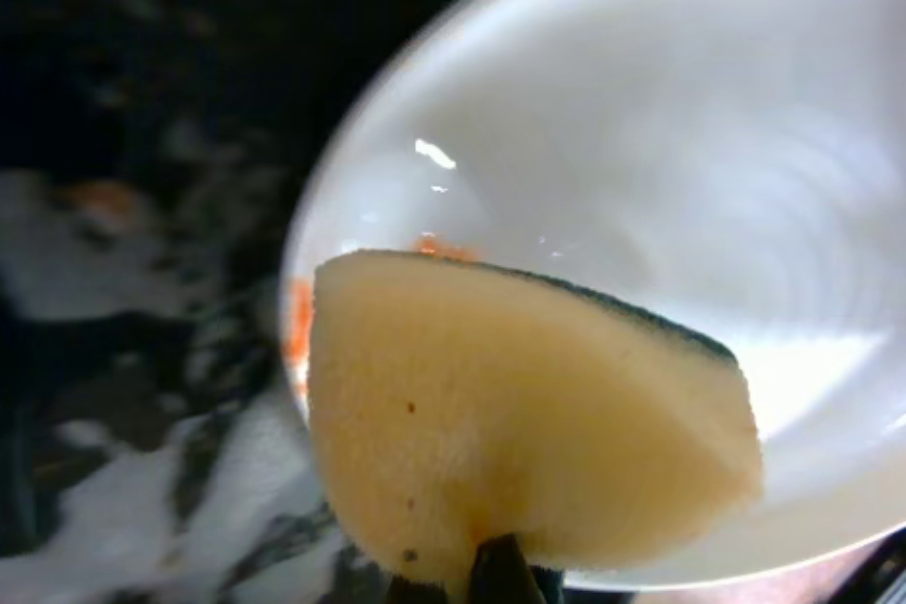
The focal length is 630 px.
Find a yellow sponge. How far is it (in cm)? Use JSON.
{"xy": [520, 431], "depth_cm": 7.6}
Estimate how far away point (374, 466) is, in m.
0.075
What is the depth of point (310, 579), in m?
0.182
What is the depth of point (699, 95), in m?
0.124
